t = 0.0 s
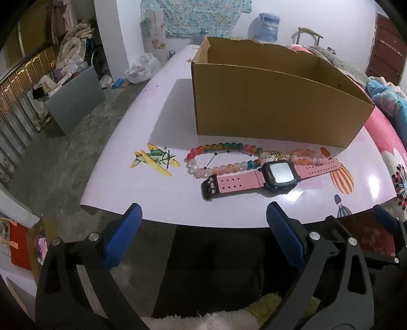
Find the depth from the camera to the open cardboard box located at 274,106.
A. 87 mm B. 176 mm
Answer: B
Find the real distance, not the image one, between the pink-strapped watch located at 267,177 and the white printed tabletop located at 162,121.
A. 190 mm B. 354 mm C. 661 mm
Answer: A
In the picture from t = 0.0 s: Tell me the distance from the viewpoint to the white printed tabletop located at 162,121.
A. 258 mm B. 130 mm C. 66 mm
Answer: A
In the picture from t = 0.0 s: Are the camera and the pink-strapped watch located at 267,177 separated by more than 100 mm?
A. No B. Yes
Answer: B
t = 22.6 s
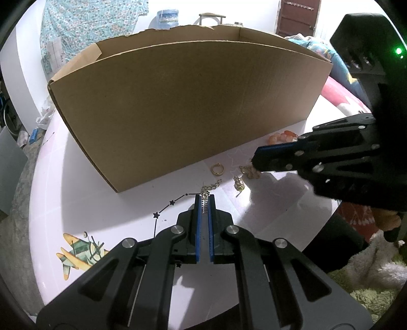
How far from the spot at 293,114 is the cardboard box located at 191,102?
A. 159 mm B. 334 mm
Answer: A
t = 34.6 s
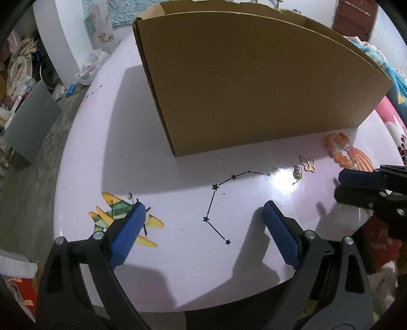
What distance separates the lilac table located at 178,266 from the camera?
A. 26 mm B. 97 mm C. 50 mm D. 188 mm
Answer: B
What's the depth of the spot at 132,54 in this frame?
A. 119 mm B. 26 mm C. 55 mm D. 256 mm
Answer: D
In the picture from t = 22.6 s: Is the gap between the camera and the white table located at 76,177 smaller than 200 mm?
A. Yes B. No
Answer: A
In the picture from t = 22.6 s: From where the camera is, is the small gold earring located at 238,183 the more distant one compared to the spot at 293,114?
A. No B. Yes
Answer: A
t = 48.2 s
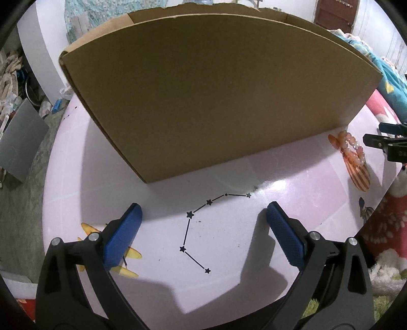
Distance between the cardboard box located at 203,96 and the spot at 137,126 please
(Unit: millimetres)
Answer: 34 mm
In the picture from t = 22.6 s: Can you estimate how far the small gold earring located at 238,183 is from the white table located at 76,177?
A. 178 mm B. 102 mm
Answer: A
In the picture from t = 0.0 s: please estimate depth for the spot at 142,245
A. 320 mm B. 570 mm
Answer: B
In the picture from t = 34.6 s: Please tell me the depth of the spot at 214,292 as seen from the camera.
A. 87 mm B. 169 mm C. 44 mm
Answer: A
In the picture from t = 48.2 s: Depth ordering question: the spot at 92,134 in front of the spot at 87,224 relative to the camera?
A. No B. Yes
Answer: A
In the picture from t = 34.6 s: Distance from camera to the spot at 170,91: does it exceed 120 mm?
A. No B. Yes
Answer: A
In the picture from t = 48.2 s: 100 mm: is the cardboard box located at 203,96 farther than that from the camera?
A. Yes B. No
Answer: B
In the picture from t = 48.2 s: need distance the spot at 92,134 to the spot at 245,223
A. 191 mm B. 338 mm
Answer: A
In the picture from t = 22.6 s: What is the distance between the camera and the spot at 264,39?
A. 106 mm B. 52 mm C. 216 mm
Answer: C
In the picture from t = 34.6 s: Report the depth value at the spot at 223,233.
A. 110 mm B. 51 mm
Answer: A
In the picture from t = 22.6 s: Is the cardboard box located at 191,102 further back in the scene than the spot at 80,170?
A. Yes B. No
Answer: B
